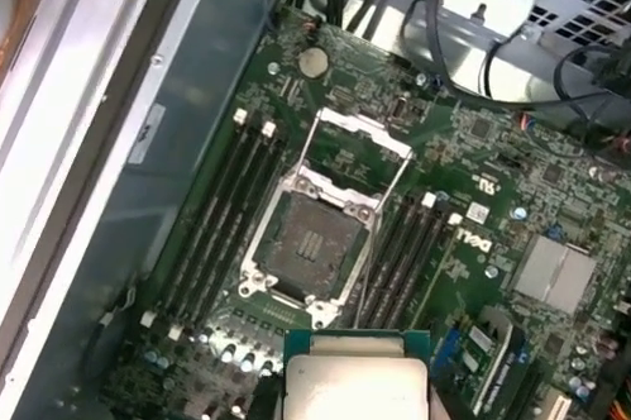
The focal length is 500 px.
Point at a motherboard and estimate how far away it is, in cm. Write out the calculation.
Position in the image: (358, 200)
Opposite edges: (186, 200), (591, 393)
Size in the image = sqrt((591 - 186)^2 + (393 - 200)^2) = 449 px
Physical size: about 30.7 cm
Depth = focal length * physical size / size in the image = 500 * 30.7 / 449 = 34.2 cm
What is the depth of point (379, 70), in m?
0.345
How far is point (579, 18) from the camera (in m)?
0.319
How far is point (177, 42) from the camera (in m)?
0.195
